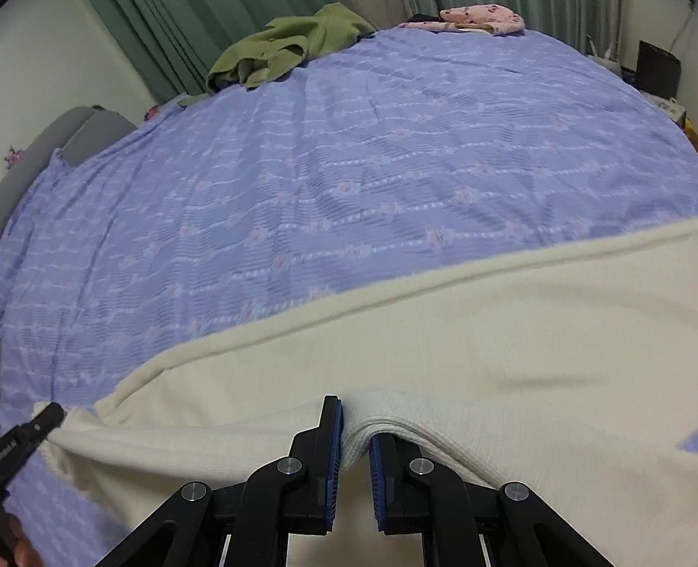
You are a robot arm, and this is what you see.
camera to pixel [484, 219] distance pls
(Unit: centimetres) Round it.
30 centimetres

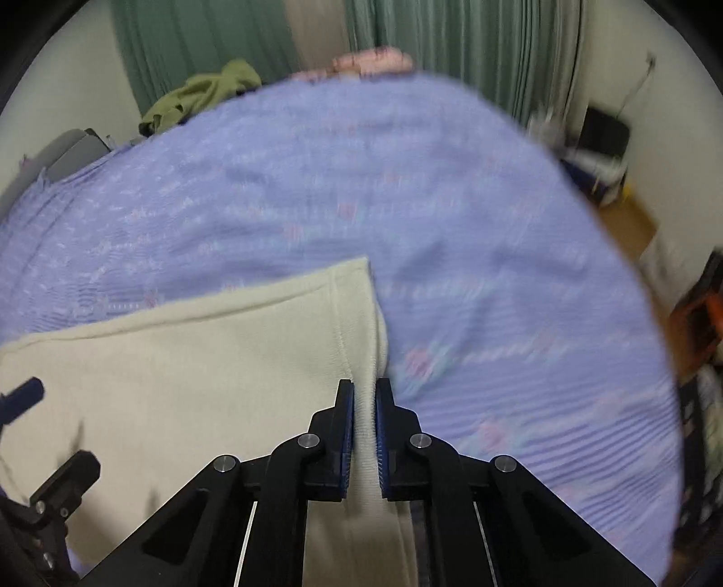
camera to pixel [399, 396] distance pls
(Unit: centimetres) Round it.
14 centimetres

